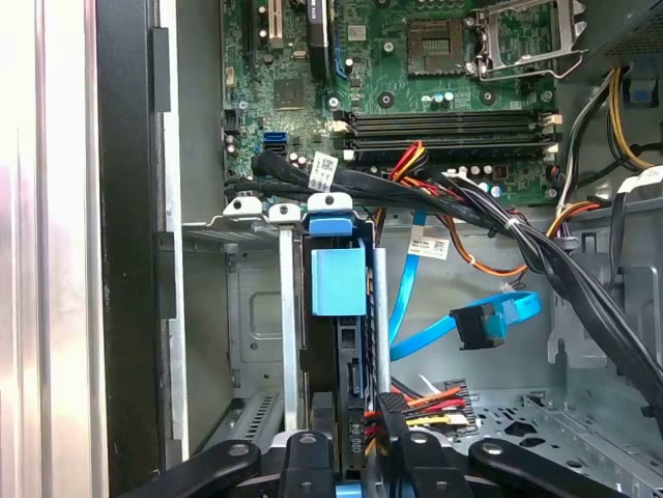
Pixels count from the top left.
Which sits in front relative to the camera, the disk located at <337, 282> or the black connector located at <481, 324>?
The disk.

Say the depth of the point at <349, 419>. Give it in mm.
~155 millimetres.

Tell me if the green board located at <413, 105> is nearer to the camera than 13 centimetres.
No.

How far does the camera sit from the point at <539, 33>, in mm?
~301 millimetres.

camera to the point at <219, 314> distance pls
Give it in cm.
~29.0 centimetres.

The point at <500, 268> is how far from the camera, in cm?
~31.3 centimetres.

